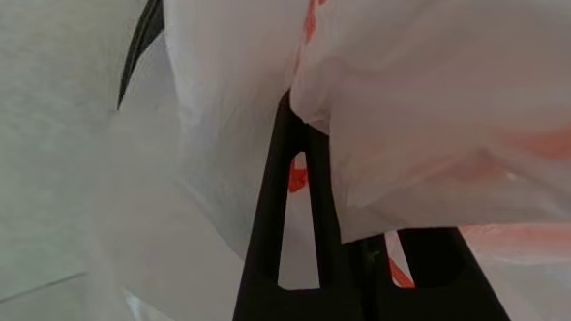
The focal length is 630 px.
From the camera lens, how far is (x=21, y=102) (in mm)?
494

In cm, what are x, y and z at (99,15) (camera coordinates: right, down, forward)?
(-14.7, -11.5, 49.0)

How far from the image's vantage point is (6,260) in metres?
0.53

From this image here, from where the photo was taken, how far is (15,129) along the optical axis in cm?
49.9

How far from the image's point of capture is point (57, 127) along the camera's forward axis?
0.51 metres

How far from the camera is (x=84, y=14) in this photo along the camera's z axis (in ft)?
1.60

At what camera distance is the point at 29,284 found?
534 millimetres

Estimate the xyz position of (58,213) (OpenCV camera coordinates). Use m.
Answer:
(-0.188, 0.043, 0.524)

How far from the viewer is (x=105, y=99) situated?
0.51 m

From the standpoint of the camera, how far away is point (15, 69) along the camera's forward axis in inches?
19.15

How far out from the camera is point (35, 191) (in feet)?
1.69
